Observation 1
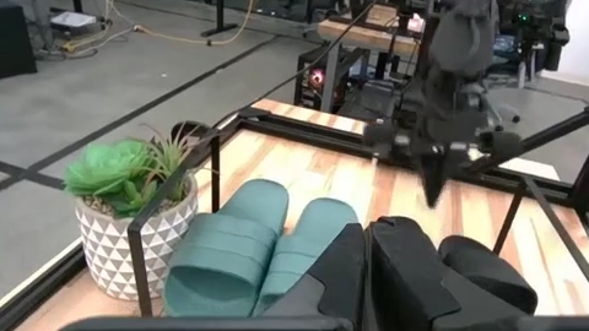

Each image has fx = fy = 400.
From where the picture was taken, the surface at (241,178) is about 74.4 centimeters away.
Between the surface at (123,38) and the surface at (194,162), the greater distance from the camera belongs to the surface at (123,38).
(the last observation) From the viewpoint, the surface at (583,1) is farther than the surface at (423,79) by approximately 353.8 centimeters.
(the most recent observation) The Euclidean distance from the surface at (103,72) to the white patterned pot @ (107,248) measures 342.7 centimeters.
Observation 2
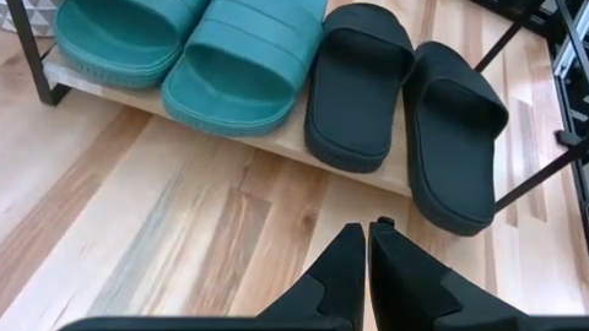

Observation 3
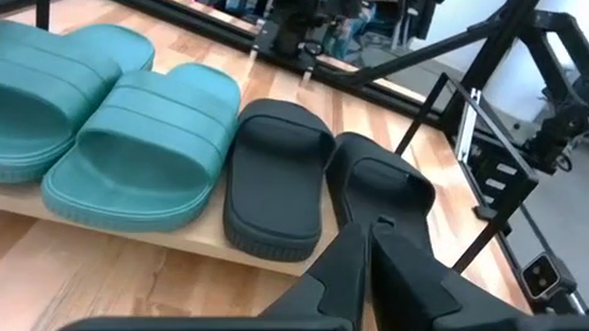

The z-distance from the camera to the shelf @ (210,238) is 30.8 centimeters.
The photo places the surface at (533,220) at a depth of 258.6 centimeters.
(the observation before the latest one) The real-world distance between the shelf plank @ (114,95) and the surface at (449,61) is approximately 32.1 centimeters.
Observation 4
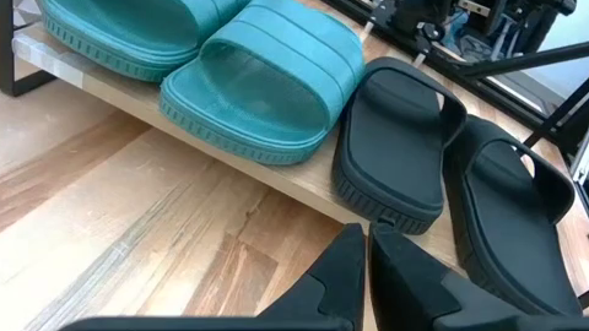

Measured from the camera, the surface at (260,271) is 25.7 centimeters away.
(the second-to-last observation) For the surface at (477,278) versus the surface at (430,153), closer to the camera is the surface at (477,278).
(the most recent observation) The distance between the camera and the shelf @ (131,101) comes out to 25.7 centimeters.
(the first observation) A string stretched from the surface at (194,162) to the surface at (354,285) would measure 41.1 centimeters.
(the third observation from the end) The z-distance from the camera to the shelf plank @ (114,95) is 33.4 centimeters.
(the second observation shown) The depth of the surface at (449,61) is 40.7 centimeters.
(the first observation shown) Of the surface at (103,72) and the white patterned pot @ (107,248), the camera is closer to the white patterned pot @ (107,248).
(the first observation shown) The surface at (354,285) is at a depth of 6.7 centimeters.
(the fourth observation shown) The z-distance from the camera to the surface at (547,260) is 26.2 centimeters.
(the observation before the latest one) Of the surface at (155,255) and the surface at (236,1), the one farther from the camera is the surface at (236,1).
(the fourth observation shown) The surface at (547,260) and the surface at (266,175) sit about 20.4 centimeters from each other.
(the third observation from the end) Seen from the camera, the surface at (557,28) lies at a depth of 70.2 centimeters.
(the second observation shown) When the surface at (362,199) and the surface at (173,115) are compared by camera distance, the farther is the surface at (362,199).
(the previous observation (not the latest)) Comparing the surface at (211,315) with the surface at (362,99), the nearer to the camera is the surface at (211,315).
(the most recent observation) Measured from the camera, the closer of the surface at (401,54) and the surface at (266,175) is the surface at (266,175).
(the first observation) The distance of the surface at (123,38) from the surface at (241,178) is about 420.2 centimeters.
